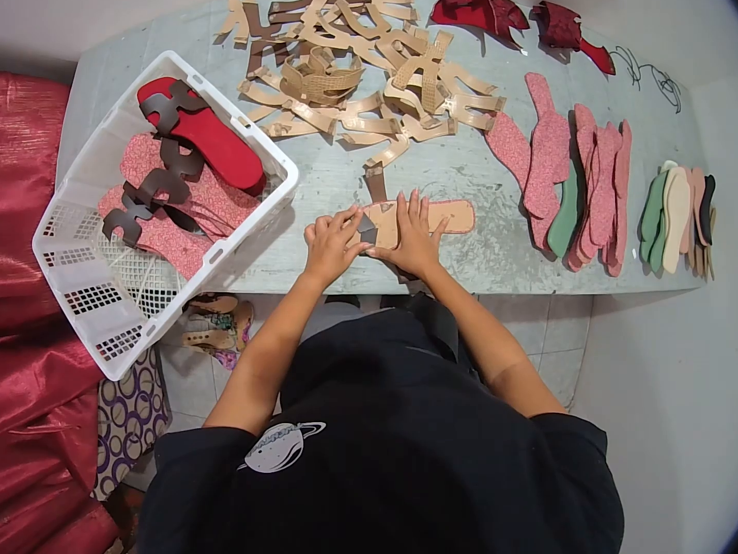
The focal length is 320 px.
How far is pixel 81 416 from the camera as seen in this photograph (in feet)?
1.921

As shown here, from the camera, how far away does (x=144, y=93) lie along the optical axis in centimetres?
32.8

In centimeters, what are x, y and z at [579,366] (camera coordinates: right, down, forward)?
(113.1, 46.2, 137.0)

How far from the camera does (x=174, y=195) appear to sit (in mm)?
381

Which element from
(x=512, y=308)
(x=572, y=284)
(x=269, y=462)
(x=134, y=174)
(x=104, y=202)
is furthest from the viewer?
(x=512, y=308)

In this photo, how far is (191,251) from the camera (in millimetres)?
486

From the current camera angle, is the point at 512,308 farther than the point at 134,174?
Yes

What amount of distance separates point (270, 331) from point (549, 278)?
530 millimetres

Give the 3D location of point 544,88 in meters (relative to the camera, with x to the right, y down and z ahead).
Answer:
(0.400, -0.395, 0.524)

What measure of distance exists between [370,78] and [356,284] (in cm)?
38.7

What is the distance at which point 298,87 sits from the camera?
0.461m

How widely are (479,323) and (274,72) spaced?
55.3cm

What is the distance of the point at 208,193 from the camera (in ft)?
1.394

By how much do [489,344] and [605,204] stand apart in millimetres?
425

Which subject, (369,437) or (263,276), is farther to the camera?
(263,276)

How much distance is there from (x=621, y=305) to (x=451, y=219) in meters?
1.538

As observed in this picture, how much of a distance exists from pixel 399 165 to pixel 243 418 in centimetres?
46.5

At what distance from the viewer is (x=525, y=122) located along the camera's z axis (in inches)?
21.45

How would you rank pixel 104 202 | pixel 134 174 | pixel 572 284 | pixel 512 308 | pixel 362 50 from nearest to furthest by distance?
pixel 134 174 < pixel 104 202 < pixel 362 50 < pixel 572 284 < pixel 512 308

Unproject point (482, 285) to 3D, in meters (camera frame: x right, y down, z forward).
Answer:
(0.212, 0.016, 0.567)

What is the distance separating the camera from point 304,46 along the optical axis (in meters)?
0.479

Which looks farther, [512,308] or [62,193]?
[512,308]

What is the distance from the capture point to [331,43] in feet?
1.536
